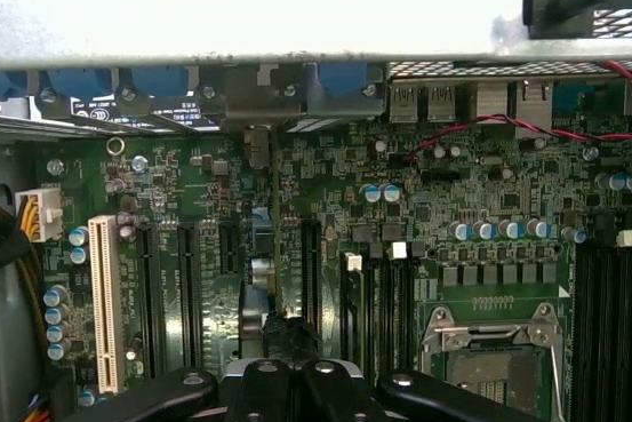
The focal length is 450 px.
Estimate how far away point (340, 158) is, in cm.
22.6
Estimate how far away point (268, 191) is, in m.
0.23
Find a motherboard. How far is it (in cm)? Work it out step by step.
Pixel: (338, 241)
Edge pixels: (42, 250), (574, 274)
Span in the image = √((574 − 42)² + (274 − 250)²) = 533 px
Physical span ≈ 27.5 cm
Depth = focal length × physical span ÷ span in the image = 450 × 27.5 ÷ 533 = 23.2 cm
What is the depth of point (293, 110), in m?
0.12
